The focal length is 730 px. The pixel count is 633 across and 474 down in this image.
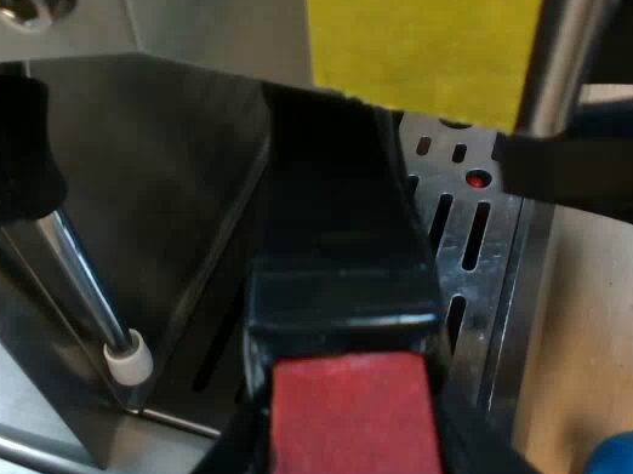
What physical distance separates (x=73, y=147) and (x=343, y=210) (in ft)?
0.356

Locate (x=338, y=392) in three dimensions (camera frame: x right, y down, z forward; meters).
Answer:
(0.003, 0.018, 0.086)

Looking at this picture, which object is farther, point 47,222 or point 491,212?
point 491,212

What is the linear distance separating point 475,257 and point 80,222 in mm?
156

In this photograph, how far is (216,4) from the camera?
0.091 meters

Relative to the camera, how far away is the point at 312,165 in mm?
108

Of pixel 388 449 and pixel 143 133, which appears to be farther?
pixel 143 133

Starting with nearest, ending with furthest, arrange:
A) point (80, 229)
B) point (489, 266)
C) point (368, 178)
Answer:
point (368, 178) < point (80, 229) < point (489, 266)

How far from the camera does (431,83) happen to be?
3.54 inches

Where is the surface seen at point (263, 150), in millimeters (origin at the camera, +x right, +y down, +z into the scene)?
(-23, -37, 320)

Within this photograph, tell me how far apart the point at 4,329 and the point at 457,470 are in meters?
0.135

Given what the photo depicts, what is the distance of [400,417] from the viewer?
0.084 metres

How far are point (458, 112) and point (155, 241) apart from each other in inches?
6.58

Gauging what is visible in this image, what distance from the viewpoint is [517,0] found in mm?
75

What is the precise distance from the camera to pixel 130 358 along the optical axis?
0.715ft

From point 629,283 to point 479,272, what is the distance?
0.351 feet

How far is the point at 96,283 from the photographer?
0.640 ft

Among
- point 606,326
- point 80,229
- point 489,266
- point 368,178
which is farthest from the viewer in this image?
point 606,326

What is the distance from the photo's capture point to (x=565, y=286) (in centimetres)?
34.4

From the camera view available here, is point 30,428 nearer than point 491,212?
Yes

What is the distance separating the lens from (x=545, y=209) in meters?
0.303

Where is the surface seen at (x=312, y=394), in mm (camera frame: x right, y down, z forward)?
(-1, 19, 86)

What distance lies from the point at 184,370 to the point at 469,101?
0.189m
